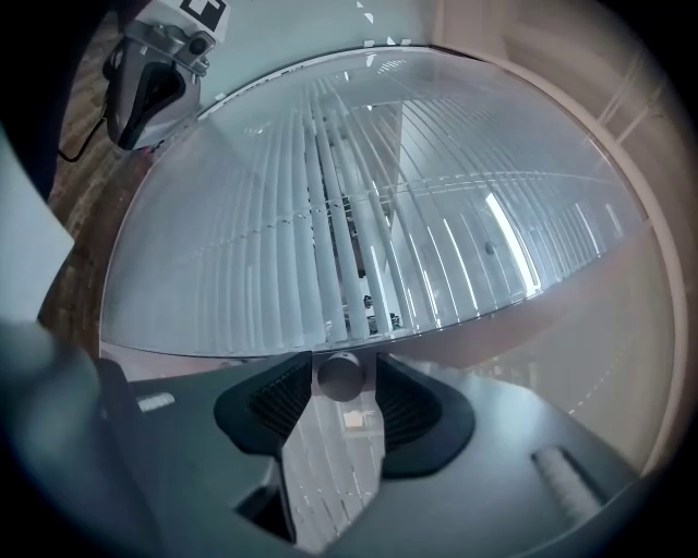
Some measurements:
Between the small round knob at column 339, row 376 and the spot at pixel column 292, row 288, the one more in the foreground is the small round knob at column 339, row 376.
The Euclidean distance from the spot at pixel column 315, row 313 to the small round knob at column 339, row 376 measures 0.064m.
Between the spot at pixel column 315, row 313 and the spot at pixel column 384, row 400, the nearer to the camera turns out to be the spot at pixel column 384, row 400.
From the spot at pixel column 305, row 359 to the spot at pixel column 292, row 288 it is 0.080m.
